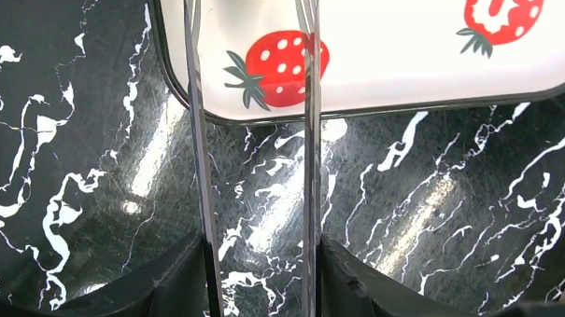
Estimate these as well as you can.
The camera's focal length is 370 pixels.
| estimated depth of the white strawberry-print tray at [422, 37] | 9 inches. |
